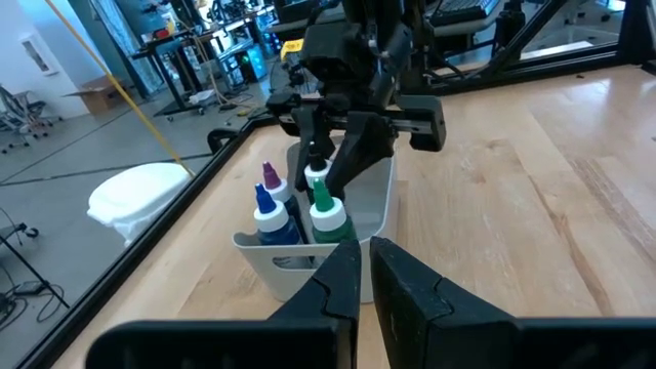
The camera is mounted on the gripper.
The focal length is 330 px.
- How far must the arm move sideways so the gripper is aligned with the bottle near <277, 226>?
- 5.6 cm to the left.
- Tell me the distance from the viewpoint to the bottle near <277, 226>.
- 28.1 cm.
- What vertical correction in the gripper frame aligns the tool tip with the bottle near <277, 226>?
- 7.0 cm down.
